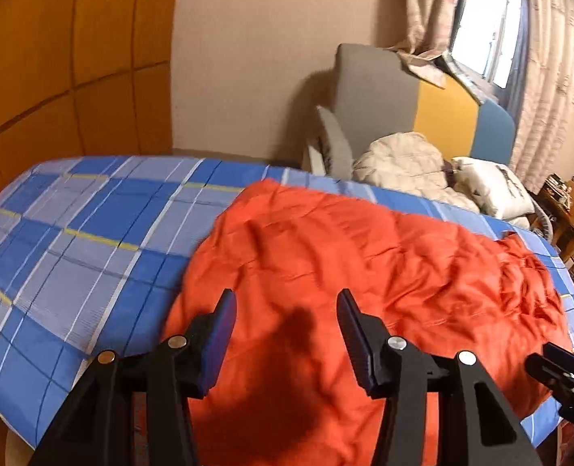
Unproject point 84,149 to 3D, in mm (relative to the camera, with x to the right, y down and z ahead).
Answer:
(-801, -334, 701)

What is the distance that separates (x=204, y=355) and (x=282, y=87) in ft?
4.79

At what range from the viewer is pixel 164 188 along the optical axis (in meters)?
0.39

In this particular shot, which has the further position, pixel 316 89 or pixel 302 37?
pixel 316 89

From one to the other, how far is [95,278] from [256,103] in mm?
1357

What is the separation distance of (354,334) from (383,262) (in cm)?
13.4

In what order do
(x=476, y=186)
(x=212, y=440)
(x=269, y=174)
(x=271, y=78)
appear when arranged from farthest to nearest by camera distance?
(x=271, y=78), (x=476, y=186), (x=269, y=174), (x=212, y=440)

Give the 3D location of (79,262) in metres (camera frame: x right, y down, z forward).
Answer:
(-0.280, 0.040, 0.248)

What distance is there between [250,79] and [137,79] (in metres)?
0.63

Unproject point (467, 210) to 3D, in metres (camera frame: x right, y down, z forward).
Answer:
(0.461, -0.058, 0.514)

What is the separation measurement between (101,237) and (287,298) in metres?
0.30

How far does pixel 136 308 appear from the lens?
0.739ft

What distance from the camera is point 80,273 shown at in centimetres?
23.7

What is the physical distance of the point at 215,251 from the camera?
0.648 feet

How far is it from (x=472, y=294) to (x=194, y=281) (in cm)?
24.0

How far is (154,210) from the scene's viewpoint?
1.133 ft

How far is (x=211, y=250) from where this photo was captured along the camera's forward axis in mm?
199

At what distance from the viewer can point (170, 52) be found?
3.512ft

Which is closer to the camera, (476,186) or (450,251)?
(450,251)

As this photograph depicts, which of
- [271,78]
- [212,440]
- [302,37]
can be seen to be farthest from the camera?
[271,78]

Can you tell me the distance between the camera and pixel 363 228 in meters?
0.23

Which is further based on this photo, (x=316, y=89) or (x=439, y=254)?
(x=316, y=89)

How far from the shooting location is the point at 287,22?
983 millimetres
